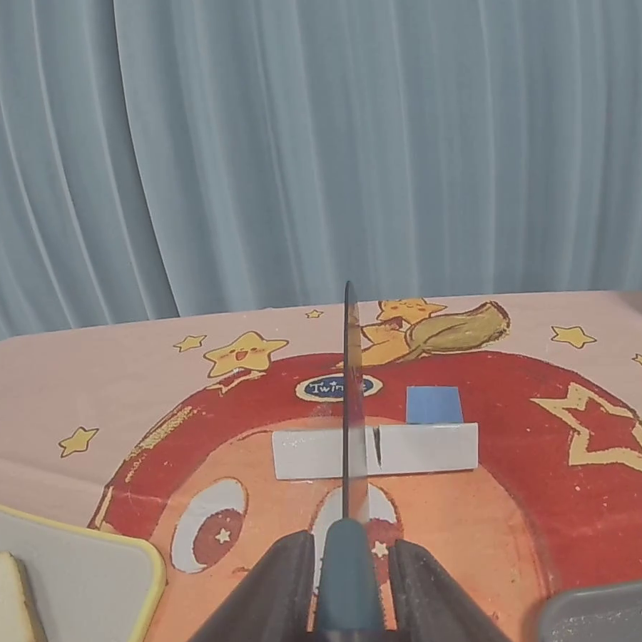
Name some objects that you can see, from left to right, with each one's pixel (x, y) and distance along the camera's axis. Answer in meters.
white rectangular block: [393, 449]; 0.201 m
blue block: [424, 404]; 0.257 m

